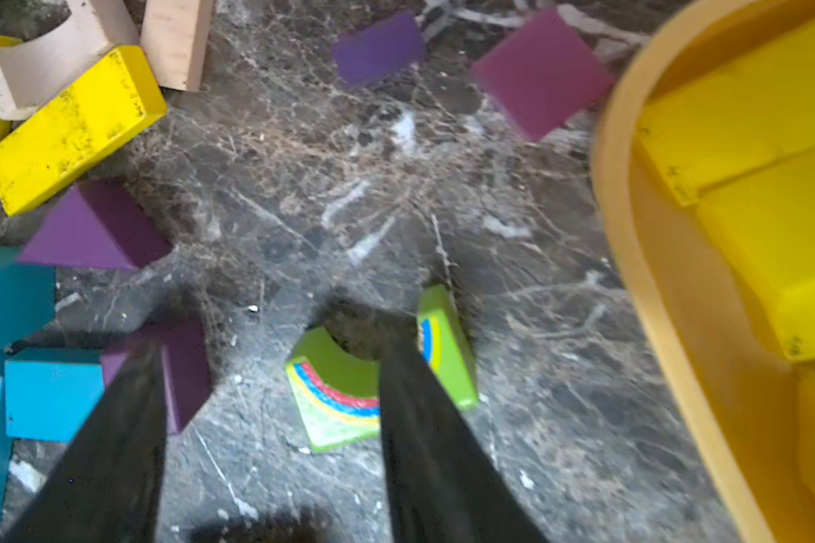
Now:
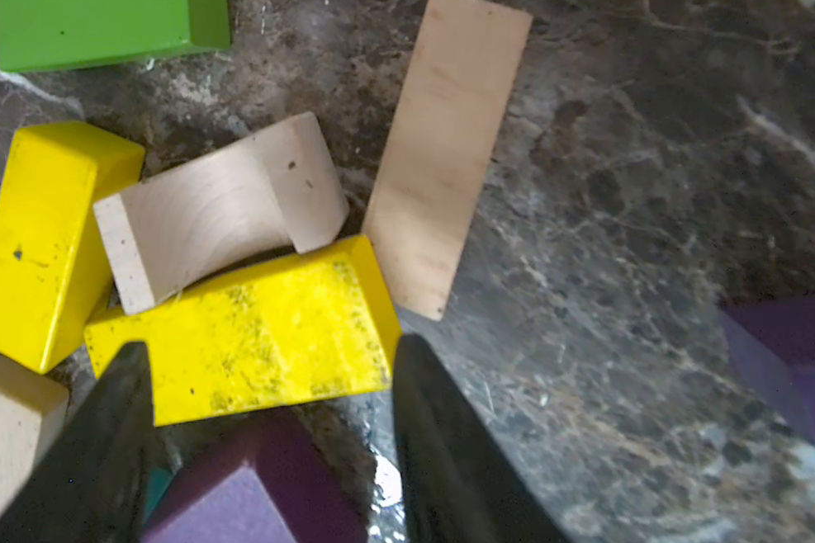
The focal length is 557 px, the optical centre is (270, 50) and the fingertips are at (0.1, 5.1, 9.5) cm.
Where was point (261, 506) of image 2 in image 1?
[86, 216]
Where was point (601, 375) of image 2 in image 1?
[290, 112]
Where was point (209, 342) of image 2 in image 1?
[54, 130]
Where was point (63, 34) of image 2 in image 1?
out of view
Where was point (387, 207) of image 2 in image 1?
[151, 28]
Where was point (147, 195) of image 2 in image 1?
[14, 52]
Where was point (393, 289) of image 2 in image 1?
[158, 76]
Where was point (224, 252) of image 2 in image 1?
[66, 83]
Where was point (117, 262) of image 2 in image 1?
out of view
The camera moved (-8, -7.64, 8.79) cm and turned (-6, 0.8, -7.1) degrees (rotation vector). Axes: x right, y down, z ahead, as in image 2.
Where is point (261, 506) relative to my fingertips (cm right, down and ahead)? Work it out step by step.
Same point in image 1: (86, 216)
Lens distortion: small
With the camera's turn undone = (86, 216) rotated by (6, -0.8, 7.1) degrees = (66, 131)
Disparity in y = 131 − 506 = -375 px
Pixels from centre = 131 − 50 = 81 px
Depth = (focal length × move down − pixels from centre × move ahead) ÷ disparity = (557 × (-7.64) − 81 × 8.79) ÷ (-375) = (-4255.48 − 711.99) ÷ (-375) = -4967.47 ÷ (-375) = 13.2 cm
Right of the camera ≈ -0.2 cm
Down from the camera ≈ 10.1 cm
Offset = (right, down, depth) − fingertips = (-0.2, 10.1, 13.2) − (0.1, 5.1, 9.5) = (-0.3, 5.0, 3.7) cm
If I closed now, would that point be between the fingertips? no
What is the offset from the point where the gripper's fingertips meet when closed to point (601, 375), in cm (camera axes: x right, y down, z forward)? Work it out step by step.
Same point in image 1: (290, 112)
Lens distortion: small
With the camera's turn undone = (290, 112) rotated by (6, -0.8, 7.1) degrees = (278, 55)
Disparity in x = 278 − 601 = -323 px
Pixels from centre = 278 − 270 = 8 px
Depth = (focal length × move right − pixels from centre × move ahead) ÷ disparity = (557 × (-8) − 8 × 8.79) ÷ (-323) = (-4456 − 70.32) ÷ (-323) = -4526.32 ÷ (-323) = 14.0 cm
Right of the camera ≈ 8.4 cm
Down from the camera ≈ 7.6 cm
Offset = (right, down, depth) − fingertips = (8.4, 7.6, 14.0) − (0.1, 5.1, 9.5) = (8.3, 2.5, 4.5) cm
If I closed now, would that point be between the fingertips? no
